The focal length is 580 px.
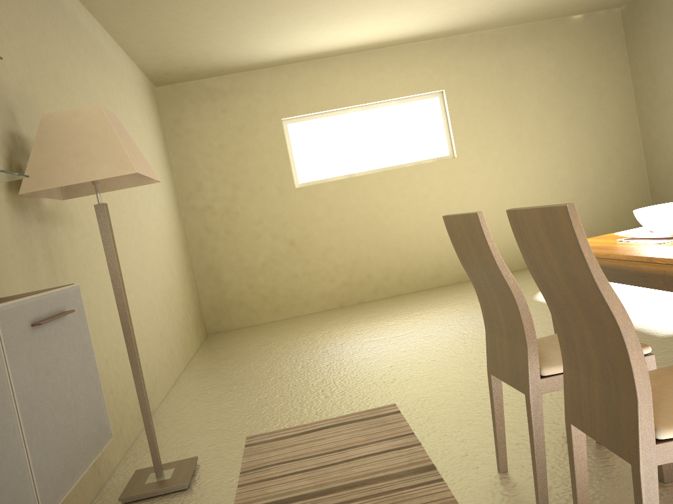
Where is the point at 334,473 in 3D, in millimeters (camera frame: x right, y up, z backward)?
(-7, -959, -2519)

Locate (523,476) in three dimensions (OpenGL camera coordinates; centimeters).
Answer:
(70, -84, -218)

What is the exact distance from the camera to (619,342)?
1332 millimetres

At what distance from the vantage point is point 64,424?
1.70 m

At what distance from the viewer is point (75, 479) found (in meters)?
1.70

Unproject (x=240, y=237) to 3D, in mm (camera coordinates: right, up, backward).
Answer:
(-1144, 169, -6975)

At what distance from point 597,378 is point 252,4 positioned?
174 inches

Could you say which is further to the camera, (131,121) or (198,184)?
(198,184)

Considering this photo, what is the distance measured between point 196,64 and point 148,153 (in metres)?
1.28

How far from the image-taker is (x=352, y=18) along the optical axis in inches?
227

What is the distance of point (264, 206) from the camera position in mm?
6988

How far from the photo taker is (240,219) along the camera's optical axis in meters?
6.97

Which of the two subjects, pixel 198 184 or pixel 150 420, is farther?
pixel 198 184

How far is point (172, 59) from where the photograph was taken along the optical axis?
5.94 meters

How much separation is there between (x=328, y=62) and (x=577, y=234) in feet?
20.2

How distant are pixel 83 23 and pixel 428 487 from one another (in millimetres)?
3916

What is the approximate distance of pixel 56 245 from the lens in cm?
291

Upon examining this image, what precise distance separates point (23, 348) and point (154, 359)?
9.48 feet

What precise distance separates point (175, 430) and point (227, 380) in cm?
101

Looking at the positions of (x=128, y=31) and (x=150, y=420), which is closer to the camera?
(x=150, y=420)

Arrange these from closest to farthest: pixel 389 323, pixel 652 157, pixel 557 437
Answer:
pixel 557 437, pixel 389 323, pixel 652 157

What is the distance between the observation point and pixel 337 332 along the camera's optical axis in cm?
564

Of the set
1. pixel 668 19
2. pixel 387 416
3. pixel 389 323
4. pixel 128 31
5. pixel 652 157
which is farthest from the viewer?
pixel 652 157
